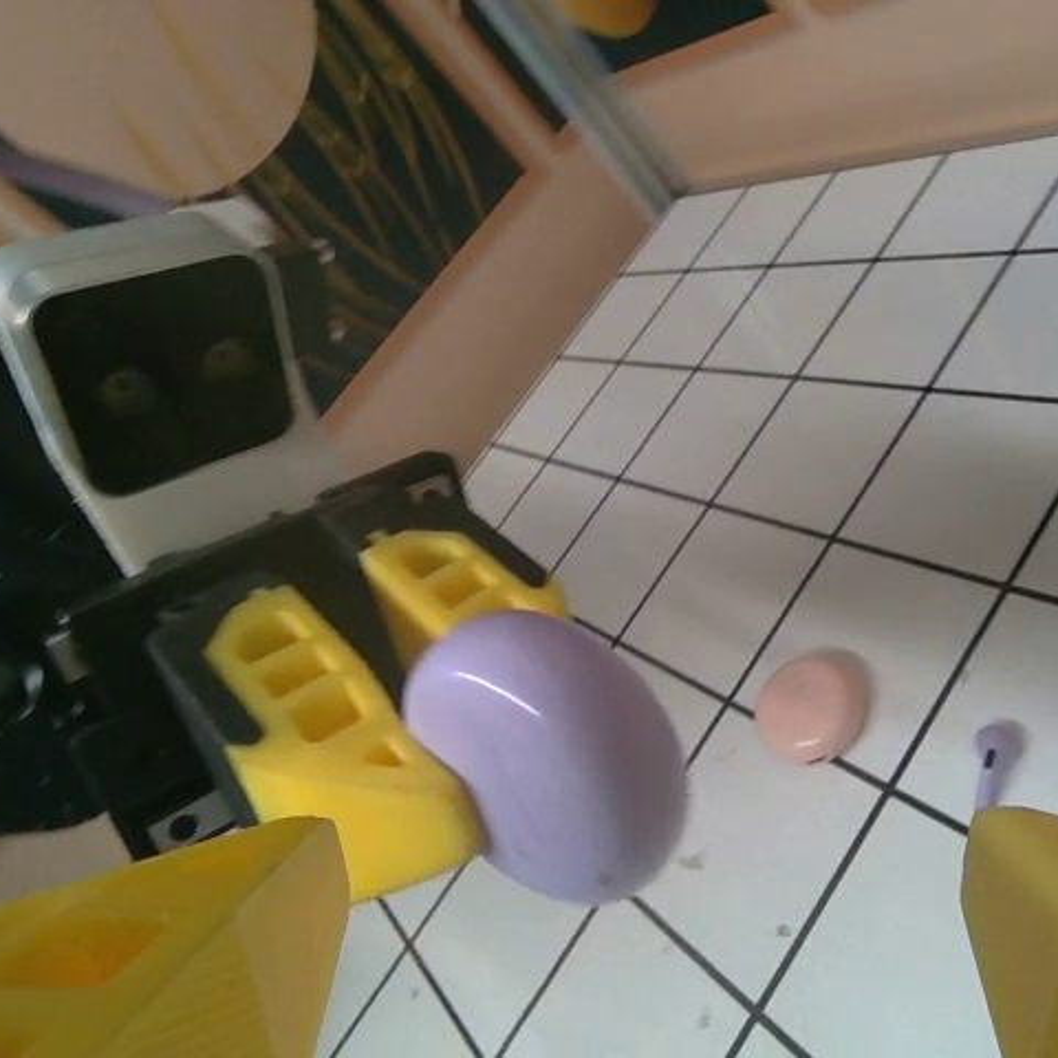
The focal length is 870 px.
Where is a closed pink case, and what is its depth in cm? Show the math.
Pixel: (814, 706)
Opposite edges: (757, 706), (871, 706)
Span in pixels = 871 - 757 = 114 px
True span ≈ 5.0 cm
Distance = focal length · true span / span in pixels = 870 · 5.0 / 114 = 38.2 cm
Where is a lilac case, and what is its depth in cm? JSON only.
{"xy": [547, 750], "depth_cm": 11.9}
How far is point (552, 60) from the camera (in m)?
0.79
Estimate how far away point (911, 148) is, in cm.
62.1
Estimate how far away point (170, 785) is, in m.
0.18
